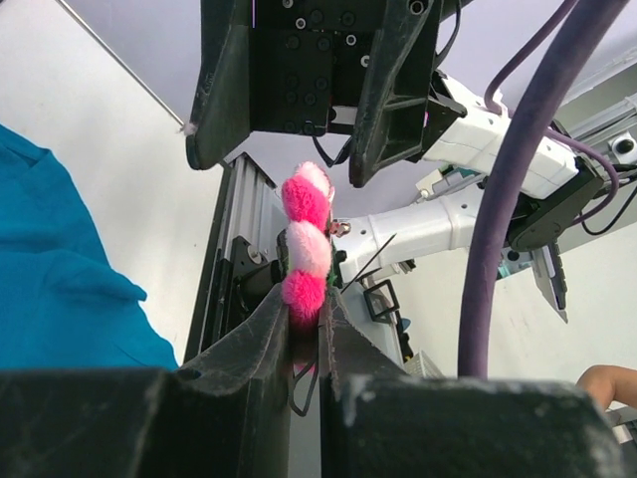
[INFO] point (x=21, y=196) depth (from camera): 14 in
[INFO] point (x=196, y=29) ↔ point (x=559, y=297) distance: 26 in
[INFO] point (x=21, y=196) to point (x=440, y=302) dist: 99 in
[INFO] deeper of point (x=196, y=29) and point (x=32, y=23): point (x=196, y=29)
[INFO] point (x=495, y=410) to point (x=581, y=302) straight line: 105 in
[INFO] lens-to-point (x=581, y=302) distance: 89 in
